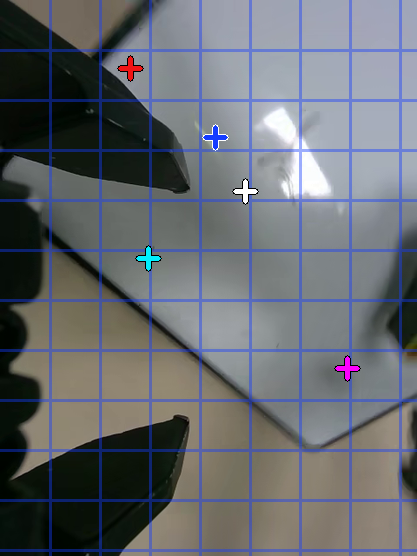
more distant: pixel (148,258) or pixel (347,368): pixel (347,368)
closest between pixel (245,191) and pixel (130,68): pixel (130,68)
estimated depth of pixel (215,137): 0.15 metres
